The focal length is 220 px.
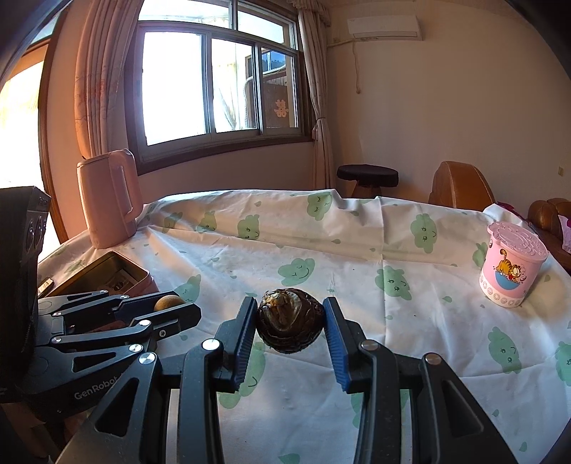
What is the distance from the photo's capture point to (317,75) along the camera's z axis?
5.565 feet

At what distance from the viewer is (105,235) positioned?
0.376 meters

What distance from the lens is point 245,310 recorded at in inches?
4.12

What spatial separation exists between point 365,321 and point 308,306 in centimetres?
11.8

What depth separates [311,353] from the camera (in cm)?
17.2

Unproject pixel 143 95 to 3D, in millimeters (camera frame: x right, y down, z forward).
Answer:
(-860, -903, 861)

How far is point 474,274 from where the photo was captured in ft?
0.760

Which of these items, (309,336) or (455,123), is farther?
(455,123)

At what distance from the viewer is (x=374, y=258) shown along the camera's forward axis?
0.969ft

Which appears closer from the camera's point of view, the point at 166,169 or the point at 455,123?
the point at 166,169

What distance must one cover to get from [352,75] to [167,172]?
2.136 metres

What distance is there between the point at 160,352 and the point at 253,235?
243mm

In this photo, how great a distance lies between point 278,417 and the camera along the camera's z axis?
0.122m

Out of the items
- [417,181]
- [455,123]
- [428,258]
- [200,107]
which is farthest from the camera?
[417,181]

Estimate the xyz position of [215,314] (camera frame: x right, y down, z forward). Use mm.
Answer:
(-78, 73, 217)

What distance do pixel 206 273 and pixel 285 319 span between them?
0.209m

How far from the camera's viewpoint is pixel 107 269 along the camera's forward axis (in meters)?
0.266

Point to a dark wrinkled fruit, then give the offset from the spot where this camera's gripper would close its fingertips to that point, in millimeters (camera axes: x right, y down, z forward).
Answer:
(289, 324), offset (0, 2, -28)
